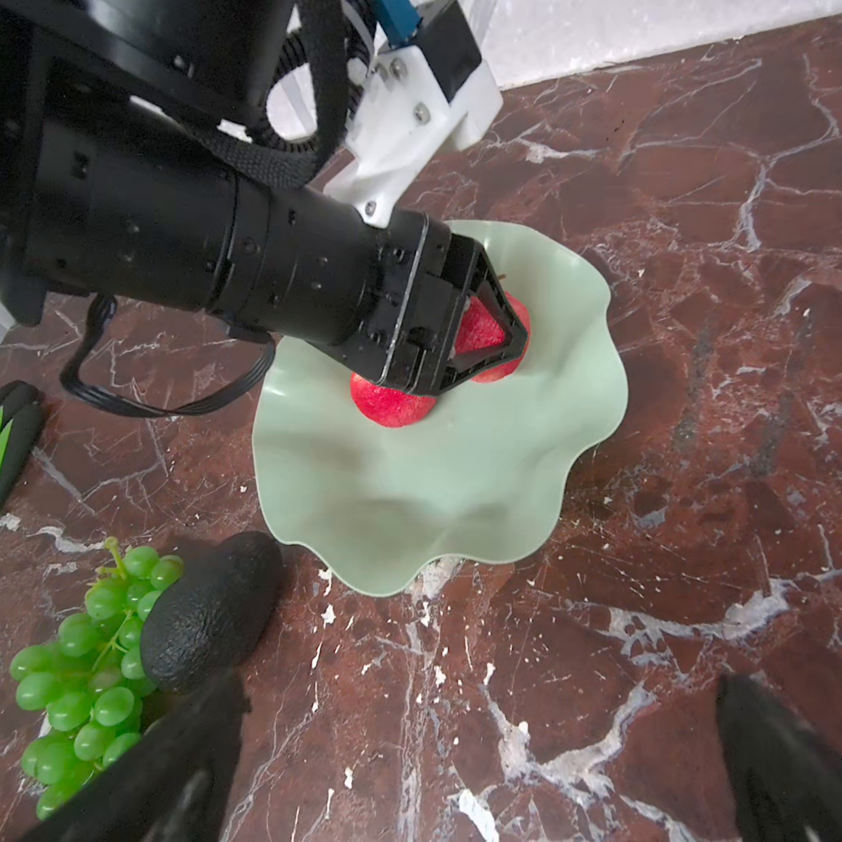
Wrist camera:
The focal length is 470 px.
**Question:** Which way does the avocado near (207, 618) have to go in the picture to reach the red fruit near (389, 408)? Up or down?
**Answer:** up

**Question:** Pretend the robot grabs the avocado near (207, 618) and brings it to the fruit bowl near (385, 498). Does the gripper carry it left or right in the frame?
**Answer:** right

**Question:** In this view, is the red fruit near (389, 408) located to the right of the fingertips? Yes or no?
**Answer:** no

